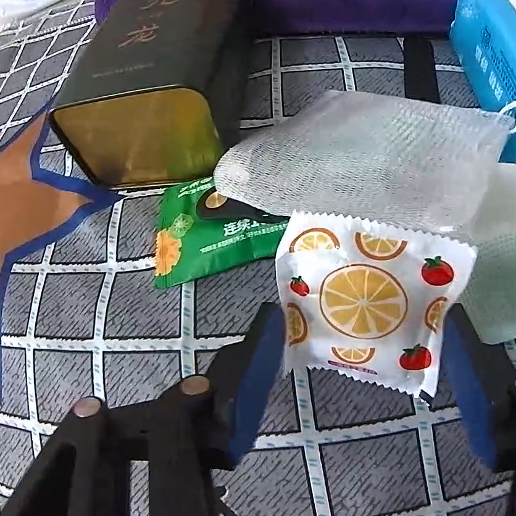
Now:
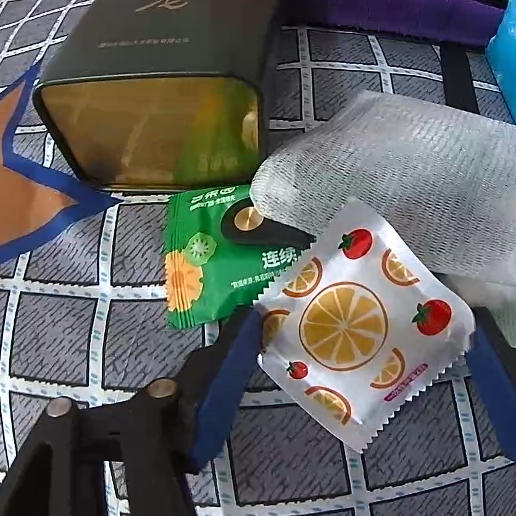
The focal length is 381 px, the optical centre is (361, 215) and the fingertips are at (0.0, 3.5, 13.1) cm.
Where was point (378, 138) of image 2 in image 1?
[325, 127]
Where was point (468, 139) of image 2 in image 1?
[404, 121]
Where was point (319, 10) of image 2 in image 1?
[284, 21]
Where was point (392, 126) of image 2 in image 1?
[339, 116]
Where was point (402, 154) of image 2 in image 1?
[342, 139]
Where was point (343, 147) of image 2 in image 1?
[294, 137]
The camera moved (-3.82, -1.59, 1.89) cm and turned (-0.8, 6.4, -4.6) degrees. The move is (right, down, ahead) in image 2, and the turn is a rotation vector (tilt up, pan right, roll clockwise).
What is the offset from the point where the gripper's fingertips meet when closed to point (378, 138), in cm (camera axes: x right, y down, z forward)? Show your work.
In image 1: (325, 127)
Lens distortion: small
Without the rotation = (325, 127) rotated by (0.8, -6.4, 4.6) degrees = (289, 116)
Parallax in x = 289 - 378 = -89 px
Pixels from centre = 289 - 361 = -72 px
Depth = (focal length * move right - pixels from centre * move ahead) / parallax = (381 * (-3.82) - (-72) * 1.89) / (-89) = (-1455.42 - (-136.08)) / (-89) = -1319.34 / (-89) = 14.8 cm
Right of the camera = (x - centre x) * depth / focal length = (378 - 361) * 14.8 / 381 = 0.7 cm
Down from the camera = (y - centre y) * depth / focal length = (138 - 215) * 14.8 / 381 = -3.0 cm
From the fingertips = (right, down, depth) - fingertips = (0.7, -3.0, 14.8) - (0.0, 3.5, 13.1) = (0.7, -6.5, 1.7) cm
Between the fingers? no
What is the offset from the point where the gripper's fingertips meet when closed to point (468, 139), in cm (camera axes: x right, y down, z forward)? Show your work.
In image 1: (404, 121)
Lens distortion: small
Without the rotation = (404, 121) rotated by (0.8, -6.4, 4.6) degrees = (369, 118)
Parallax in x = 369 - 468 = -99 px
Pixels from centre = 369 - 361 = 8 px
Depth = (focal length * move right - pixels from centre * move ahead) / parallax = (381 * (-3.82) - 8 * 1.89) / (-99) = (-1455.42 - 15.12) / (-99) = -1470.54 / (-99) = 14.9 cm
Right of the camera: about 4.4 cm
Down from the camera: about -3.1 cm
From the fingertips = (right, down, depth) - fingertips = (4.4, -3.1, 14.9) - (0.0, 3.5, 13.1) = (4.4, -6.6, 1.8) cm
Between the fingers? no
